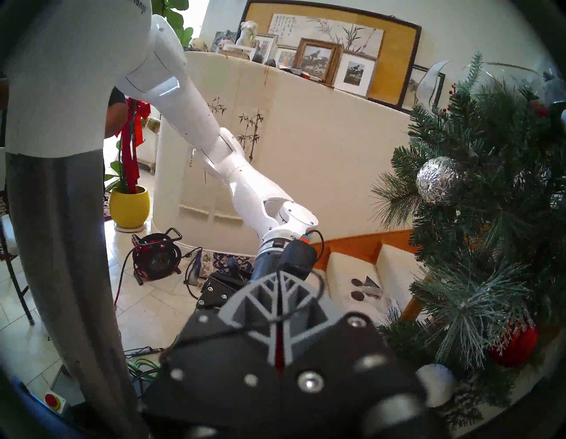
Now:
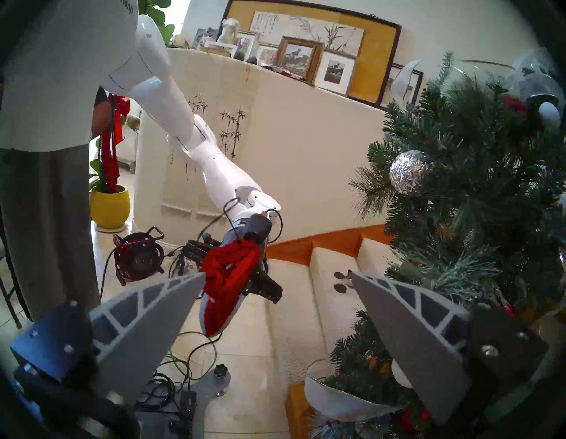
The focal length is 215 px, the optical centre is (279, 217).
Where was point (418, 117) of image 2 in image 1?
[446, 121]
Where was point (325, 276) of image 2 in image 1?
[342, 282]
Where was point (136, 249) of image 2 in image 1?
[155, 250]
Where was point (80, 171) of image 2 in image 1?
[94, 178]
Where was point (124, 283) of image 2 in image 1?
[141, 283]
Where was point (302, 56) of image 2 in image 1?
[320, 58]
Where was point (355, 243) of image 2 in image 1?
[374, 249]
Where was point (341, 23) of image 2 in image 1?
[359, 24]
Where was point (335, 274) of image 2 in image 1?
[353, 281]
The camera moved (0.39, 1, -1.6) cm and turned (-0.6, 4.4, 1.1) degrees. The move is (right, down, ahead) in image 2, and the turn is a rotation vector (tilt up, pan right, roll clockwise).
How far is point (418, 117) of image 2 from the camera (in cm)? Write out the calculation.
Same point in image 1: (446, 121)
Lens distortion: too large to triangulate
Estimated depth ≈ 30.3 cm
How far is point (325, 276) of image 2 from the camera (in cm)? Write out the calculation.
Same point in image 1: (342, 282)
Lens distortion: small
Corrected for the turn = (342, 282) rotated by (0.6, -4.4, -1.1) degrees = (325, 277)
Parallax in y = 277 − 276 = 1 px, too small to triangulate
Estimated depth ≈ 140.5 cm
